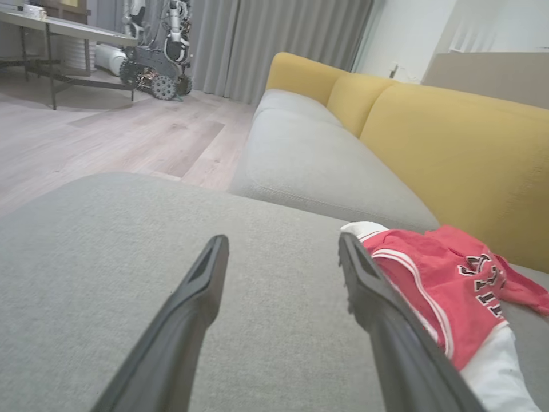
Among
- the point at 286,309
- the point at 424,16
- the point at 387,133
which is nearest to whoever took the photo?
the point at 286,309

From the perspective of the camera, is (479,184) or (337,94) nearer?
(479,184)

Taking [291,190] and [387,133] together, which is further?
[387,133]

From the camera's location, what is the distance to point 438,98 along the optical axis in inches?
39.94

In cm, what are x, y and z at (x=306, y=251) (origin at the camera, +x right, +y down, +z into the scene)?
(4.3, 6.1, 37.0)

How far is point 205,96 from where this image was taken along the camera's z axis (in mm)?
3236

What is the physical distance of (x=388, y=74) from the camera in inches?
87.46

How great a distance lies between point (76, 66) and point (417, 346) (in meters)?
3.51

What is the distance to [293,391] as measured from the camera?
20.7 cm

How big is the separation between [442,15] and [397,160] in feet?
3.88

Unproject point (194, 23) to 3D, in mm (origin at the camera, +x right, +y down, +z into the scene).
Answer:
(-886, -2037, 3182)

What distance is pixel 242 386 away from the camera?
0.20m

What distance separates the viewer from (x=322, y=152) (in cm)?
90.2

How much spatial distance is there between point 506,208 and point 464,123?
320mm

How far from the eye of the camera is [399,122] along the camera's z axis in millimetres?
1207

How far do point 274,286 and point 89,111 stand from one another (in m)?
1.98

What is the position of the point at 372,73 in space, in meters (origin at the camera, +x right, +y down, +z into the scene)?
(0.905, -1.221, 2.595)

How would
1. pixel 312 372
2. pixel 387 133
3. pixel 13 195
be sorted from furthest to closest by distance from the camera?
pixel 387 133 > pixel 13 195 > pixel 312 372

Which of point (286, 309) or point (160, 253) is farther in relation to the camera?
point (160, 253)

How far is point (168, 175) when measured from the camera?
1288mm

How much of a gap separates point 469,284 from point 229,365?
0.26 m

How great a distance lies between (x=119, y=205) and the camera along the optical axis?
0.37m

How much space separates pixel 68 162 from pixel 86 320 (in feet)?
3.95
